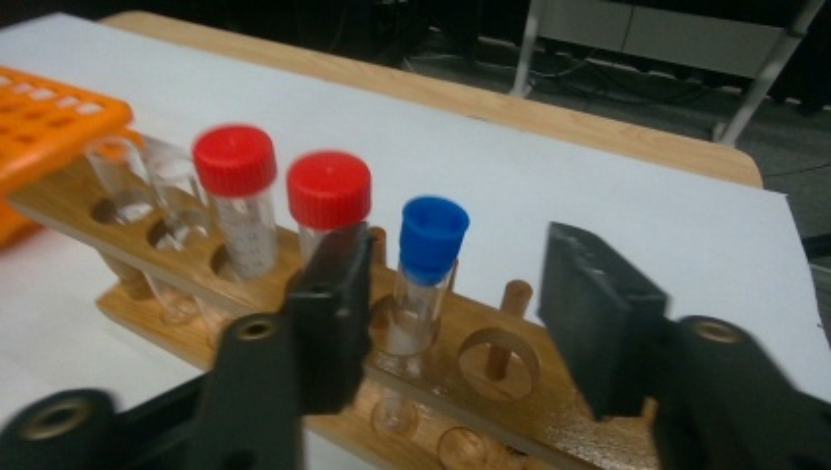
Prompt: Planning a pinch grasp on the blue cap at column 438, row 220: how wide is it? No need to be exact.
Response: About 14mm across.

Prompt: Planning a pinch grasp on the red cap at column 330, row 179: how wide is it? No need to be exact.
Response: About 19mm across.

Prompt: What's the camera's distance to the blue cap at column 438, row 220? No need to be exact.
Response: I'd say 104mm.

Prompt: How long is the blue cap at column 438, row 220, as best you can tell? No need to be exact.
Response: I make the blue cap at column 438, row 220 about 22mm.

